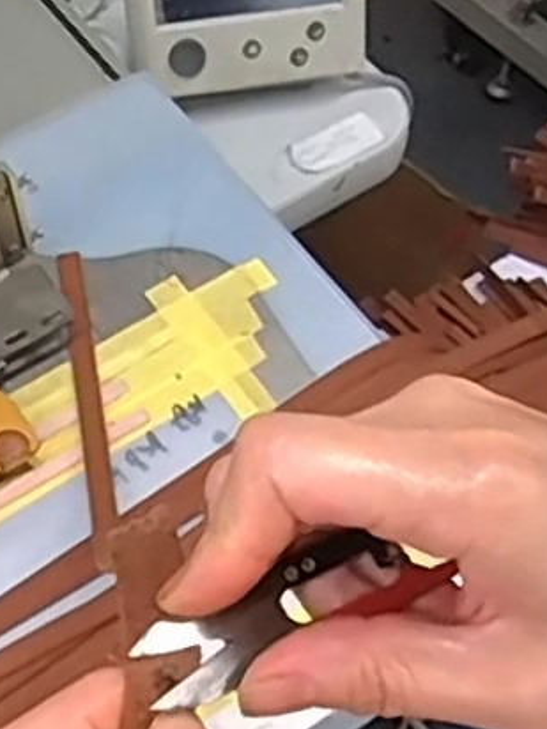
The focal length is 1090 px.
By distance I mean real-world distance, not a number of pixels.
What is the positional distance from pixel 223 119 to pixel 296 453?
76.6cm

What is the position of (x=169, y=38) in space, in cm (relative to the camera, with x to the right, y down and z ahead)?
(-8.8, -27.1, 90.5)

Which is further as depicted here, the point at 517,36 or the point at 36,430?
the point at 517,36

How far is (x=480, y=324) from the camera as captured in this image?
43.95 inches

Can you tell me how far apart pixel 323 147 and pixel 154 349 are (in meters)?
0.345

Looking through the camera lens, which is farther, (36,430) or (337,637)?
(36,430)

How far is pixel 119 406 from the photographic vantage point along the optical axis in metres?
0.670

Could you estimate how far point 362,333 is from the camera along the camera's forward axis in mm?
698

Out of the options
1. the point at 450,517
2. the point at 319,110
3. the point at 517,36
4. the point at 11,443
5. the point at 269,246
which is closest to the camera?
the point at 450,517

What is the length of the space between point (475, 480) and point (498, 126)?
2.005 meters

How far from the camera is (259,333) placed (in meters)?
0.701

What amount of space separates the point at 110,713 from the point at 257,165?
2.522ft

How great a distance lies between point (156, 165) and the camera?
75.8cm

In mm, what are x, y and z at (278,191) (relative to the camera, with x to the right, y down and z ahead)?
(3, -149, 945)

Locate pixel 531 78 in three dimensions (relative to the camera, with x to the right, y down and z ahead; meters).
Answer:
(0.452, -0.504, 1.976)

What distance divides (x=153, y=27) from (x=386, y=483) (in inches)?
30.30

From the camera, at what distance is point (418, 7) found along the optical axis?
2062mm

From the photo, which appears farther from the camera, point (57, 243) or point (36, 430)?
point (57, 243)

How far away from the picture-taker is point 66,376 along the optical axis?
67.8cm

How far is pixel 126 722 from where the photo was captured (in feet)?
0.692

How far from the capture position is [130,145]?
0.758 m

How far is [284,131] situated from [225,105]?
0.186ft

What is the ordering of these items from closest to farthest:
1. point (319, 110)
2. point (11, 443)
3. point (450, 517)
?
point (450, 517)
point (11, 443)
point (319, 110)
